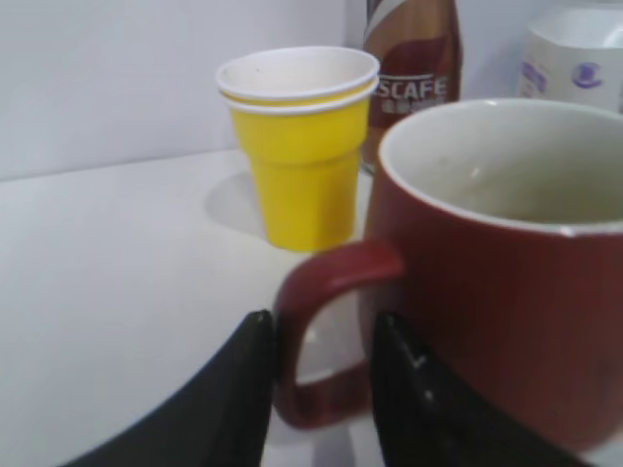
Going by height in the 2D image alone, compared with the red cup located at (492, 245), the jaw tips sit lower.
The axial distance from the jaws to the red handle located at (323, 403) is 1.1 cm.
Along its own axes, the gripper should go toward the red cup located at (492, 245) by 3.4 cm to the right and 3.6 cm up.
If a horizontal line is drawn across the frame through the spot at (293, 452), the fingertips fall above it.
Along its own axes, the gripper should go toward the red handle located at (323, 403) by 0.1 cm to the right and 2.4 cm down.
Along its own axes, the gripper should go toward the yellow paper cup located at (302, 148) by 0.7 cm to the left and 3.2 cm up.
